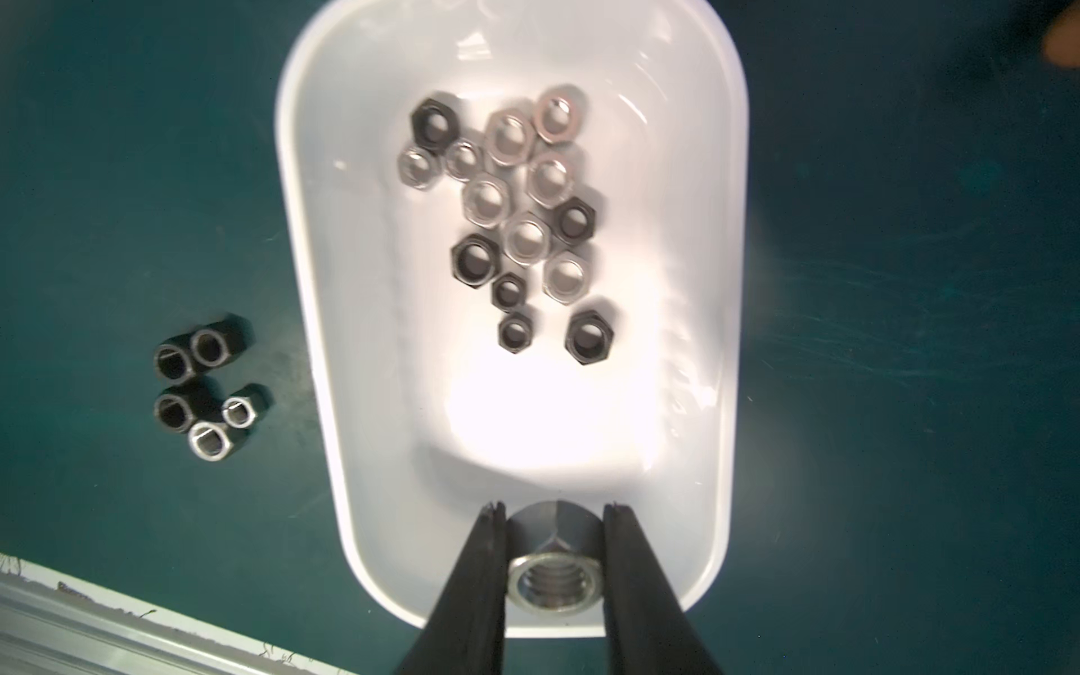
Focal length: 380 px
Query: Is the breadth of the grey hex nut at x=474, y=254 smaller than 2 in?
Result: Yes
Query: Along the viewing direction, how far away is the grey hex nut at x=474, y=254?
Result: Its depth is about 0.20 m.
